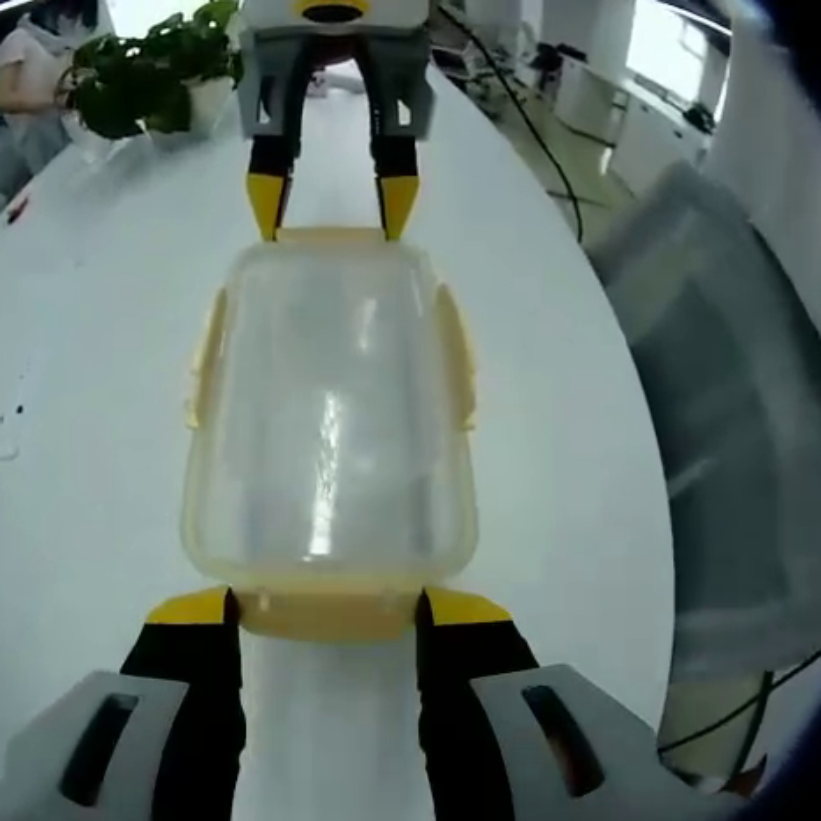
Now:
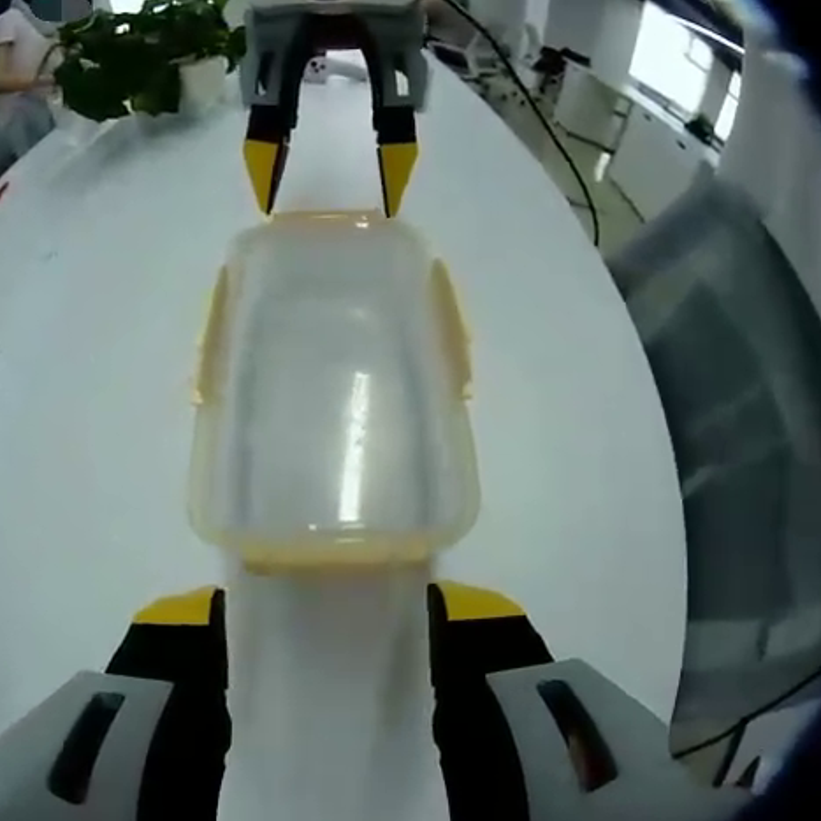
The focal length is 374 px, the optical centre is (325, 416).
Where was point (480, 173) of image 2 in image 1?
[468, 178]
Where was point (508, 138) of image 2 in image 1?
[498, 142]
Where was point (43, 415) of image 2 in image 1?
[79, 403]
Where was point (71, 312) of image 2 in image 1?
[101, 314]
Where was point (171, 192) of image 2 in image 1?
[187, 206]
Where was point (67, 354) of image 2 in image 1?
[100, 350]
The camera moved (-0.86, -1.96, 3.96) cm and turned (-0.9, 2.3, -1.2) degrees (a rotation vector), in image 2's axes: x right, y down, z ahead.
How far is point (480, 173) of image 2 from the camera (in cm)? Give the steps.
Match in image 1: (468, 178)
Lens distortion: too large to triangulate
Estimated depth ≈ 33.9 cm
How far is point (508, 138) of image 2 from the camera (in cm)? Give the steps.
Match in image 1: (498, 142)
Lens distortion: too large to triangulate
Estimated depth ≈ 39.9 cm
